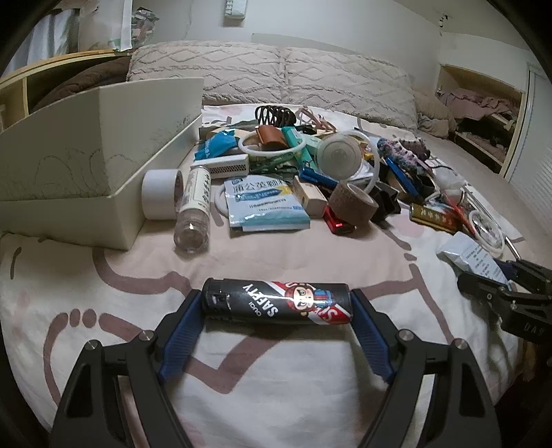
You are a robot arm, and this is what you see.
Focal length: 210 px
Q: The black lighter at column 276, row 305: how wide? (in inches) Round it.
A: 1 inch.
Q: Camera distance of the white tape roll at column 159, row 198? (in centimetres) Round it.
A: 14 centimetres.
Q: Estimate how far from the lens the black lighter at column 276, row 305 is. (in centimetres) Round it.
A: 10 centimetres.
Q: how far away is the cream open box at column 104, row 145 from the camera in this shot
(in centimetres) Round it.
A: 8 centimetres.
